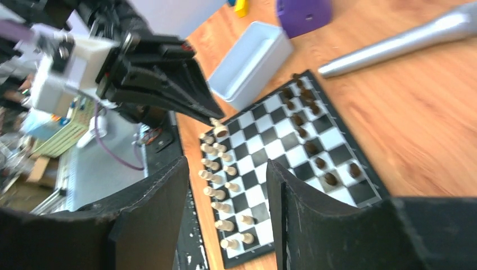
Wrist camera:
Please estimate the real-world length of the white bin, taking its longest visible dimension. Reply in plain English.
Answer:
About 204 mm, I think.
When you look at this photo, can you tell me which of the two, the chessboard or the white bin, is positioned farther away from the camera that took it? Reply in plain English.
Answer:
I'd go with the white bin.
